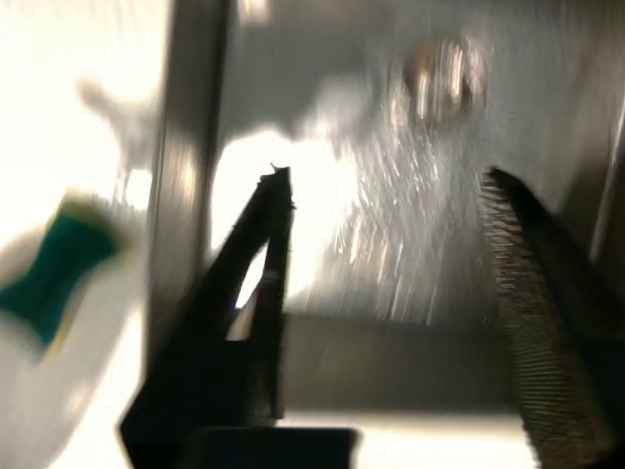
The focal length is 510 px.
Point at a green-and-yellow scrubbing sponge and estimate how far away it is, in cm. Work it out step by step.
Position in the image: (82, 241)
Edges: (19, 320), (100, 211)
Apparent size = √((100 − 19)² + (320 − 211)²) = 136 px
True size ≈ 8.5 cm
Distance from the camera = focal length × true size / apparent size = 510 × 8.5 / 136 = 31.9 cm
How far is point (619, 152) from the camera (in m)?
0.630
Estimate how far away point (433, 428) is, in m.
0.418
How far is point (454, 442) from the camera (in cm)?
42.4
